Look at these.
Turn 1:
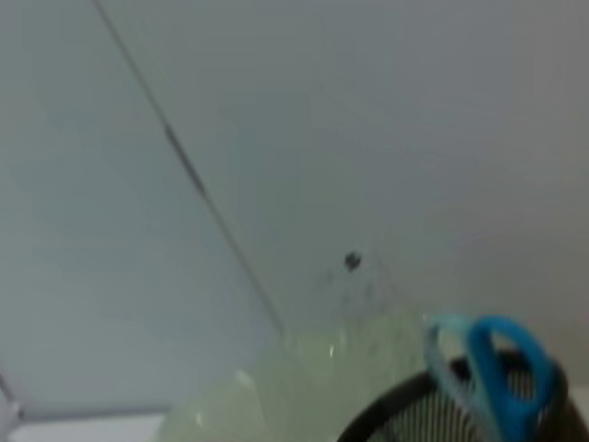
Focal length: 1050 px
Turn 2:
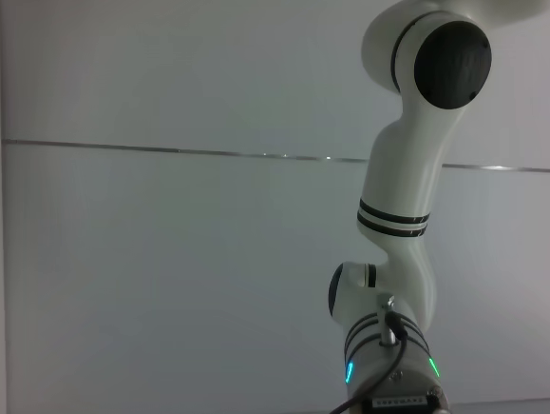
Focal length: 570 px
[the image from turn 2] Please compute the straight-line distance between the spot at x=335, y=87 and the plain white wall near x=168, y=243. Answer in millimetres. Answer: 317
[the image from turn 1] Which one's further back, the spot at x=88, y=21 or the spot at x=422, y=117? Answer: spot at x=88, y=21
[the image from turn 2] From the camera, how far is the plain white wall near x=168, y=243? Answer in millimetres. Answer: 803
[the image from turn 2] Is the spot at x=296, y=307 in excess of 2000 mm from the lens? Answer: No.
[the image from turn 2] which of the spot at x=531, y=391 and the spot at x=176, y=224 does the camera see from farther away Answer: spot at x=531, y=391
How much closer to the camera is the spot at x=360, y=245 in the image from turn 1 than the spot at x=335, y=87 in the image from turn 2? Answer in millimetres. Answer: 203
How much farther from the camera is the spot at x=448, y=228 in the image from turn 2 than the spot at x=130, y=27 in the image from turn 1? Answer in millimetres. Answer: 271
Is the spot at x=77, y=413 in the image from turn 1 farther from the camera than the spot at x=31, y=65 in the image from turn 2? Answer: Yes.
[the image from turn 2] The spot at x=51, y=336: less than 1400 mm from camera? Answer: Yes.
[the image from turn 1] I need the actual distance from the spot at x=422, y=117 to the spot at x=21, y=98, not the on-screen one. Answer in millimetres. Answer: 319
